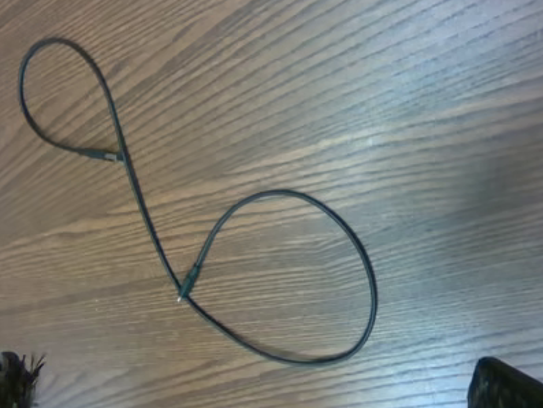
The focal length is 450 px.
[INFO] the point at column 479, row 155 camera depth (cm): 29.5
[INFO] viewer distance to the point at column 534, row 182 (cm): 28.7
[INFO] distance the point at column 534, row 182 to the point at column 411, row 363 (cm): 15.9
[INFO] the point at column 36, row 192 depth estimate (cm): 45.5
